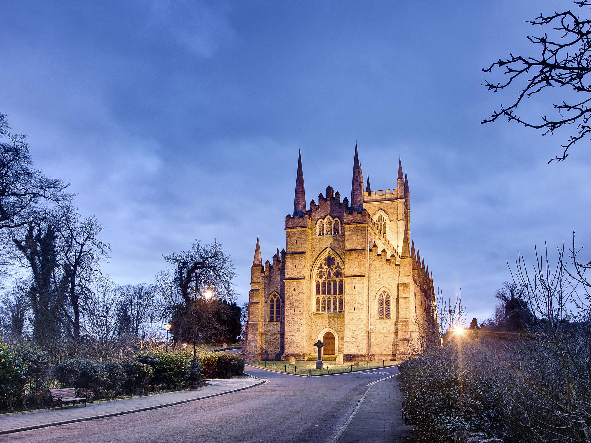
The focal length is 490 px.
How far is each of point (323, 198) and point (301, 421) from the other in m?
36.9

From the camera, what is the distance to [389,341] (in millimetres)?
43708

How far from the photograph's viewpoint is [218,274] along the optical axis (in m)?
37.8

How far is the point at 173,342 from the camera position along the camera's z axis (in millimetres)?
33657

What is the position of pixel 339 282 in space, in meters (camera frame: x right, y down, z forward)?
(4.24, 5.97, 47.17)

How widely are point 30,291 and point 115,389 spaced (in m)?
9.91

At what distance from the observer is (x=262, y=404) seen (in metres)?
17.4

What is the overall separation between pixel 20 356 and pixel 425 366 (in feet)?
38.9

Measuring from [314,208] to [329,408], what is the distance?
34.0 meters

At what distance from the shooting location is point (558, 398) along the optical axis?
5658 millimetres

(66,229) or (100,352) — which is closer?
(100,352)

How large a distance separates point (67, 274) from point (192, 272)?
12.2 metres

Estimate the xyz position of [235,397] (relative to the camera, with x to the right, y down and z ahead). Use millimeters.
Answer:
(-2481, 7322, 20055)

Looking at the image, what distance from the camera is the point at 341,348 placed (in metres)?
45.4

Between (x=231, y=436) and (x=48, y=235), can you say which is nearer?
(x=231, y=436)

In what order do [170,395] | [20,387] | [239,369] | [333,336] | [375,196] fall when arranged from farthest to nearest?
[375,196], [333,336], [239,369], [170,395], [20,387]

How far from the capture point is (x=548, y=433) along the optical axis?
5.61m

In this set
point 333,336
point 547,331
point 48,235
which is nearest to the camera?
point 547,331

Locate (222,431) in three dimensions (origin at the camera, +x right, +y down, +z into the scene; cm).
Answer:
(-175, 507, 1158)

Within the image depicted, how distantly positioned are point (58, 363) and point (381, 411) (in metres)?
11.2

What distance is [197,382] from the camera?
917 inches

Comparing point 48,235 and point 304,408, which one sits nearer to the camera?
point 304,408

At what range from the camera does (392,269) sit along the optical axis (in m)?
45.4
